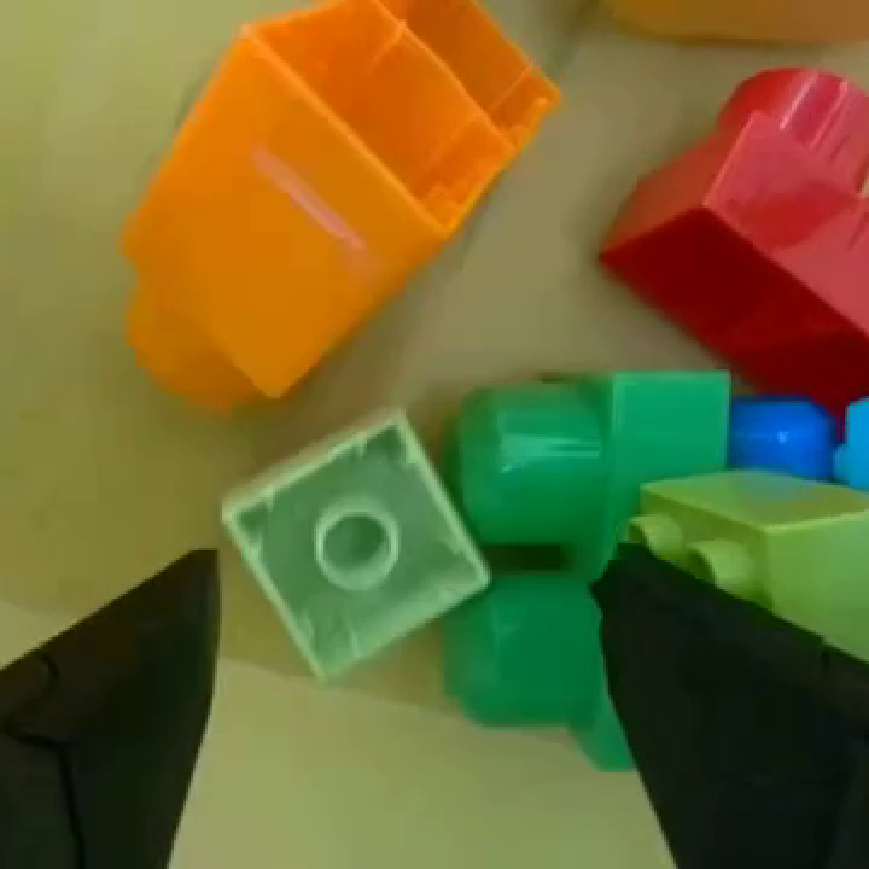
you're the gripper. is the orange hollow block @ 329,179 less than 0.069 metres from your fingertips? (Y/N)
Y
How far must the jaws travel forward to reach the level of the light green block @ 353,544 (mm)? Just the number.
14
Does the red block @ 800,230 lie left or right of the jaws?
right
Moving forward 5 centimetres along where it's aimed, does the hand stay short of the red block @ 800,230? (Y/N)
N
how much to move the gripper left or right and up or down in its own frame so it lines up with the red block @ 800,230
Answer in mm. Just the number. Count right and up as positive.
[60, 46]
